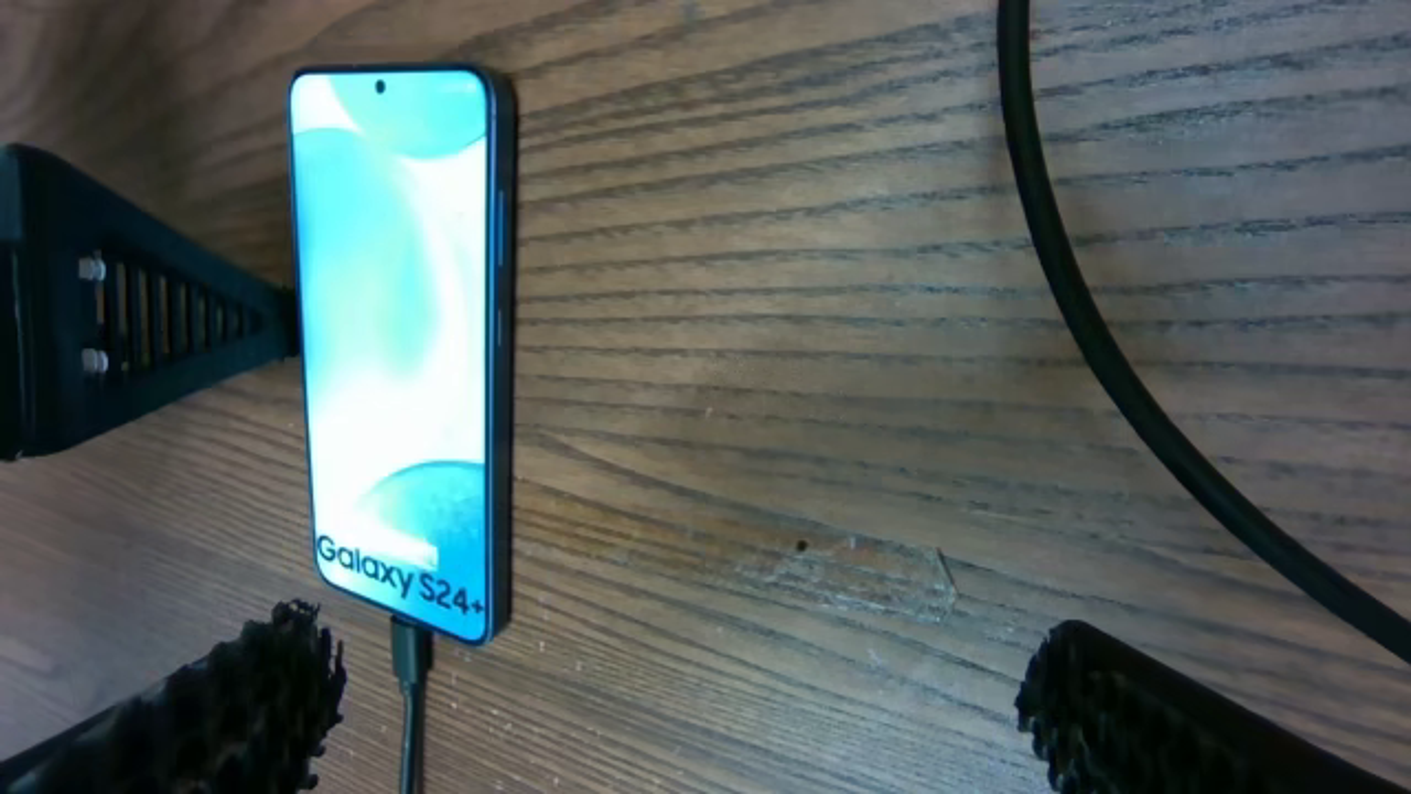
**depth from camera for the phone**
7.2 inches

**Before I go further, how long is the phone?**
6.1 inches

